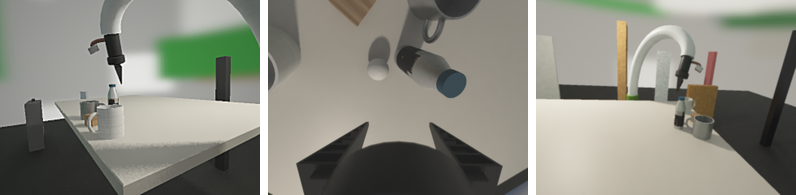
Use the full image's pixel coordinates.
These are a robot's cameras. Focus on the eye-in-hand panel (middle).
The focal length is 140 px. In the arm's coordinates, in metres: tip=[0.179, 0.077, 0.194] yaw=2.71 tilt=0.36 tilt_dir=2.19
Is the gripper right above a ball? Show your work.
Ball: at (378, 69)
Spot straight below the gripper: (376, 79)
Offset right in the image: about 0.003 m
Offset up in the image: about 0.022 m
Image right, in the arm's axes = (cos(yaw), sin(yaw)) = (cos(2.71), sin(2.71)) = (-0.908, 0.418)
Image up, in the arm's axes = (-sin(yaw), cos(yaw)) = (-0.418, -0.908)
Move = offset right * image right + offset up * image up = 0.003 * (-0.908, 0.418) + 0.022 * (-0.418, -0.908) = (-0.012, -0.019) m
Goal = tip + move = (0.179, 0.077) + (-0.012, -0.019) = (0.167, 0.058) m
Distance to move = sqrt((-0.012)^2 + (-0.019)^2) = 0.022 m
Lined up (within 0.02 m)? 0.022 >= 0.02, so no
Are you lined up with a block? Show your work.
Block: at (353, 8)
Spot straight below the gripper: (376, 79)
Offset right in the image: about -0.027 m
Offset up in the image: about 0.109 m
Image right, in the arm's axes = (cos(yaw), sin(yaw)) = (cos(2.71), sin(2.71)) = (-0.908, 0.418)
Image up, in the arm's axes = (-sin(yaw), cos(yaw)) = (-0.418, -0.908)
Move = offset right * image right + offset up * image up = -0.027 * (-0.908, 0.418) + 0.109 * (-0.418, -0.908) = (-0.021, -0.110) m
Goal = tip + move = (0.179, 0.077) + (-0.021, -0.110) = (0.158, -0.033) m
Distance to move = sqrt((-0.021)^2 + (-0.110)^2) = 0.112 m
Lined up (within 0.02 m)? 0.112 >= 0.02, so no
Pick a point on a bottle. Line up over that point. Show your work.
Bottle: at (430, 71)
Spot straight below the gripper: (376, 79)
Offset right in the image: about 0.051 m
Offset up in the image: about 0.040 m
Image right, in the arm's axes = (cos(yaw), sin(yaw)) = (cos(2.71), sin(2.71)) = (-0.908, 0.418)
Image up, in the arm's axes = (-sin(yaw), cos(yaw)) = (-0.418, -0.908)
Move = offset right * image right + offset up * image up = 0.051 * (-0.908, 0.418) + 0.040 * (-0.418, -0.908) = (-0.063, -0.015) m
Goal = tip + move = (0.179, 0.077) + (-0.063, -0.015) = (0.116, 0.062) m
Distance to move = sqrt((-0.063)^2 + (-0.015)^2) = 0.065 m
Lined up before moving (within 0.02 m)? 0.065 >= 0.02, so no
